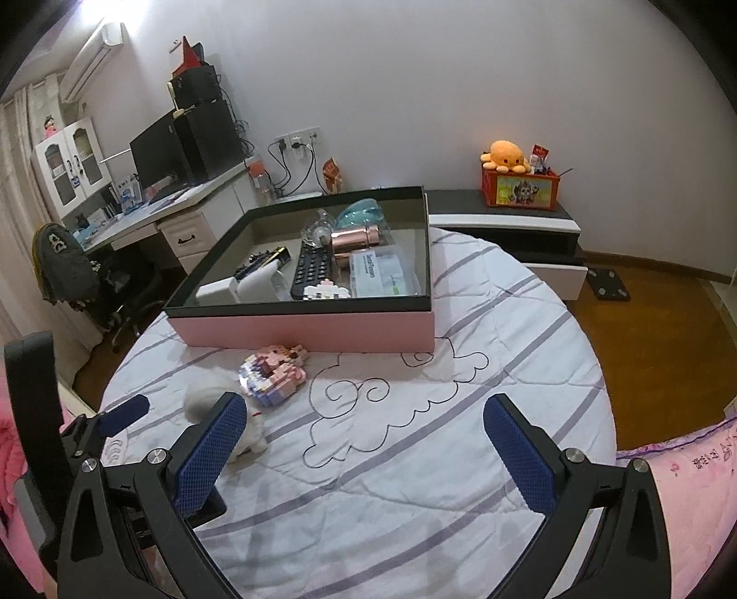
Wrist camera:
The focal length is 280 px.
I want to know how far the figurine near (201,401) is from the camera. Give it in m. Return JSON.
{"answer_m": 0.161}

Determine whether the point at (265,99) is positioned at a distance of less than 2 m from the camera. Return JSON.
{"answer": true}

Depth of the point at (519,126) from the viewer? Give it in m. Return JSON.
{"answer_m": 0.920}

